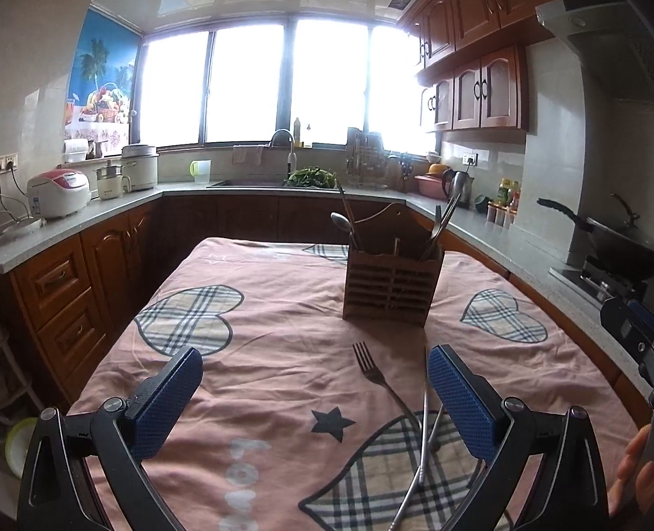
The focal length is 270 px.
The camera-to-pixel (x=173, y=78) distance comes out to 169 cm.
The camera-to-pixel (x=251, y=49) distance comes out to 169 cm.
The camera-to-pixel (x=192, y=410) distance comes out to 23 cm.
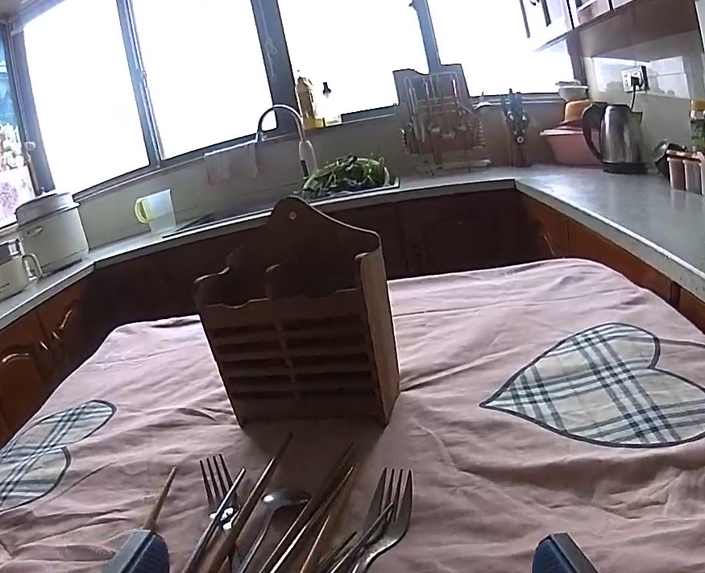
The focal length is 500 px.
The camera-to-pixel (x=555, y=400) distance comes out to 38 cm.
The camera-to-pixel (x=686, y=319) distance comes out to 47 cm.
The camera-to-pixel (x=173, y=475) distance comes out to 36 cm.
